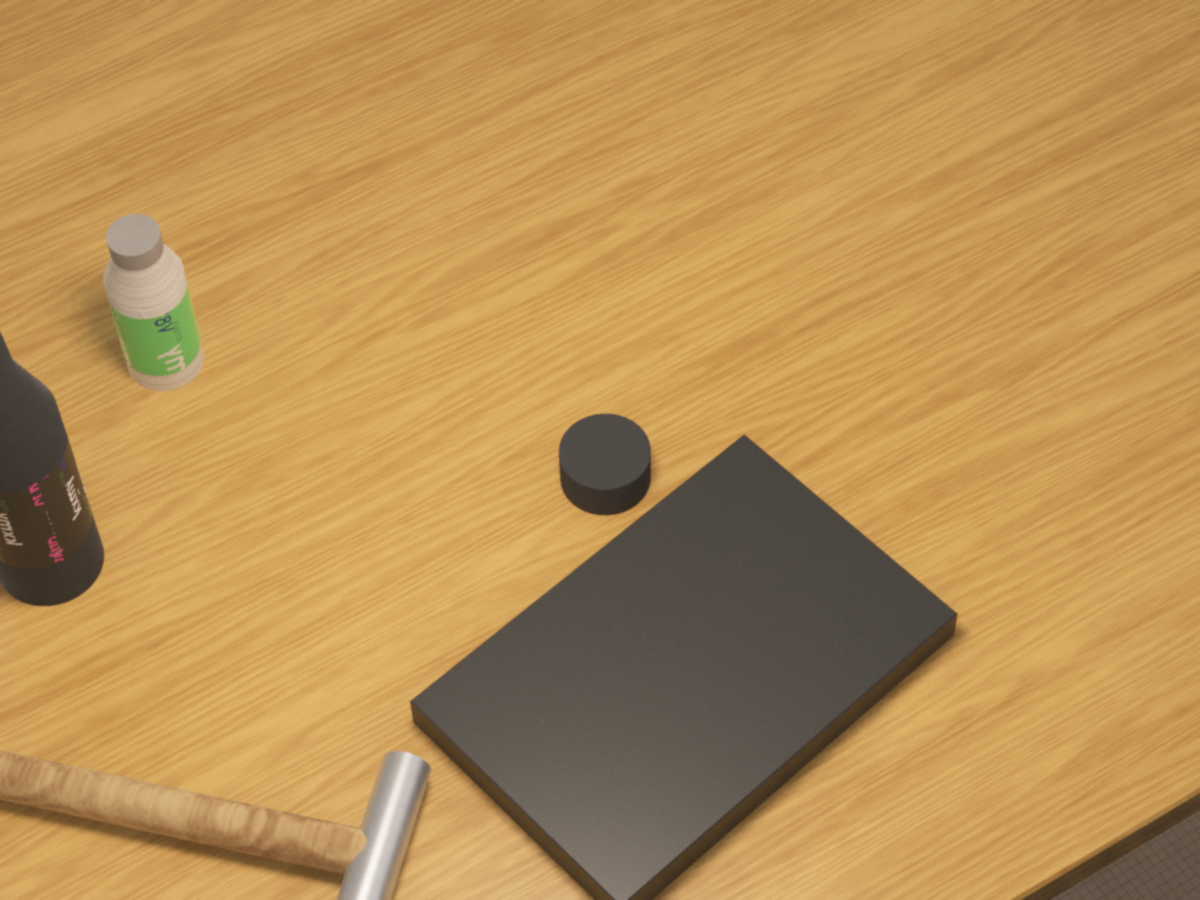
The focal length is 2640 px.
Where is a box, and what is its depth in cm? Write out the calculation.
Position in the image: (682, 674)
Edge pixels: (511, 817), (848, 522)
Size in the image = √((848 - 511)² + (817 - 522)²) = 448 px
Physical size ≈ 25.2 cm
Distance = focal length · physical size / size in the image = 2640 · 25.2 / 448 = 148.5 cm
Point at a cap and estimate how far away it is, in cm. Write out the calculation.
Position in the image: (605, 464)
Edge pixels: (605, 413), (605, 515)
Size in the image = 515 - 413 = 102 px
Physical size ≈ 5.9 cm
Distance = focal length · physical size / size in the image = 2640 · 5.9 / 102 = 152.7 cm
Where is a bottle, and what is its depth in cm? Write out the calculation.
Position in the image: (151, 305)
Edge pixels: (112, 312), (189, 292)
Size in the image = √((189 - 112)² + (312 - 292)²) = 80 px
Physical size ≈ 4.4 cm
Distance = focal length · physical size / size in the image = 2640 · 4.4 / 80 = 145.2 cm
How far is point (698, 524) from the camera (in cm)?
146.0
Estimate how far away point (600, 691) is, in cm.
140.2
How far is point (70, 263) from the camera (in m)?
1.605
